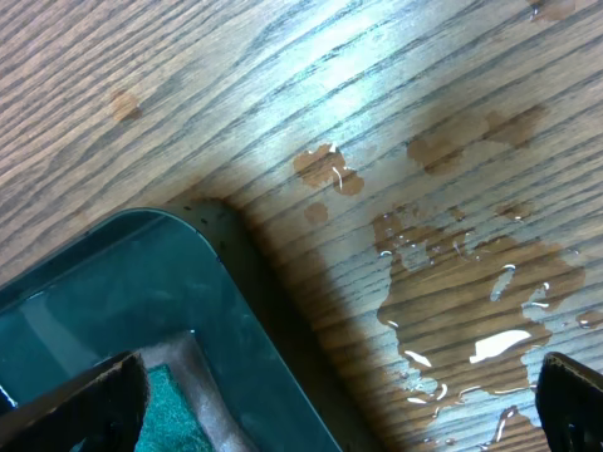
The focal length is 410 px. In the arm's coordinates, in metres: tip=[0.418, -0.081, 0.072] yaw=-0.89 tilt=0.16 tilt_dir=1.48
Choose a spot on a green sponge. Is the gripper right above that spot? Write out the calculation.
Green sponge: at (175, 414)
Going straight down, the gripper lands at: (363, 251)
Offset right in the picture ~ -0.076 m
Offset up in the picture ~ -0.067 m
Picture right, in the arm's axes = (cos(yaw), sin(yaw)) = (cos(-0.89), sin(-0.89)) = (0.629, -0.777)
Picture up, in the arm's axes = (-sin(yaw), cos(yaw)) = (0.777, 0.629)
Move = offset right * picture right + offset up * picture up = -0.076 * (0.629, -0.777) + (-0.067) * (0.777, 0.629) = (-0.100, 0.017) m
Goal = tip + move = (0.418, -0.081) + (-0.100, 0.017) = (0.318, -0.064) m
Distance to move = sqrt((-0.100)**2 + 0.017**2) = 0.101 m
Lined up (within 0.02 m)? 0.101 >= 0.02, so no
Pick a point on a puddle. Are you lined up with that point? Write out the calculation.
Puddle: at (470, 289)
Going straight down, the gripper lands at: (363, 251)
Offset right in the picture ~ 0.044 m
Offset up in the picture ~ -0.014 m
Picture right, in the arm's axes = (cos(yaw), sin(yaw)) = (cos(-0.89), sin(-0.89)) = (0.629, -0.777)
Picture up, in the arm's axes = (-sin(yaw), cos(yaw)) = (0.777, 0.629)
Move = offset right * picture right + offset up * picture up = 0.044 * (0.629, -0.777) + (-0.014) * (0.777, 0.629) = (0.017, -0.043) m
Goal = tip + move = (0.418, -0.081) + (0.017, -0.043) = (0.435, -0.124) m
Distance to move = sqrt(0.017**2 + (-0.043)**2) = 0.046 m
Lined up (within 0.02 m)? 0.046 >= 0.02, so no
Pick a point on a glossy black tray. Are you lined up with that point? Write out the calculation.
Glossy black tray: at (106, 301)
Going straight down, the gripper lands at: (363, 251)
Offset right in the picture ~ -0.120 m
Offset up in the picture ~ -0.031 m
Picture right, in the arm's axes = (cos(yaw), sin(yaw)) = (cos(-0.89), sin(-0.89)) = (0.629, -0.777)
Picture up, in the arm's axes = (-sin(yaw), cos(yaw)) = (0.777, 0.629)
Move = offset right * picture right + offset up * picture up = -0.120 * (0.629, -0.777) + (-0.031) * (0.777, 0.629) = (-0.100, 0.074) m
Goal = tip + move = (0.418, -0.081) + (-0.100, 0.074) = (0.318, -0.007) m
Distance to move = sqrt((-0.100)**2 + 0.074**2) = 0.124 m
Lined up (within 0.02 m)? 0.124 >= 0.02, so no
